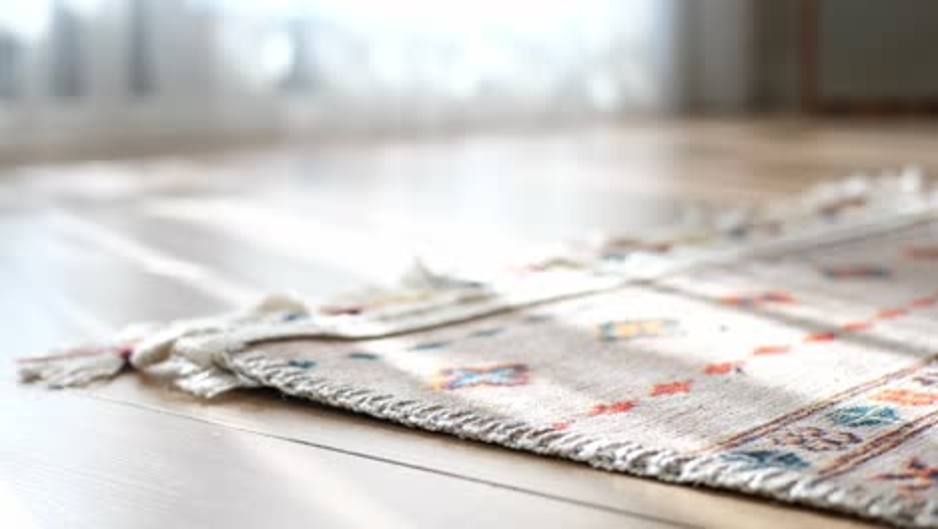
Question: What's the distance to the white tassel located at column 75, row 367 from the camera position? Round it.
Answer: 134 cm

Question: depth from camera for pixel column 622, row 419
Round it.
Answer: 118 cm

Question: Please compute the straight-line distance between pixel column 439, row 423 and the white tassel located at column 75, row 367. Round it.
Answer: 28 cm

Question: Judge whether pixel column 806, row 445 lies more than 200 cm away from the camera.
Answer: no

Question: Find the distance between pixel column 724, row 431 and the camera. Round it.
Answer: 115 cm

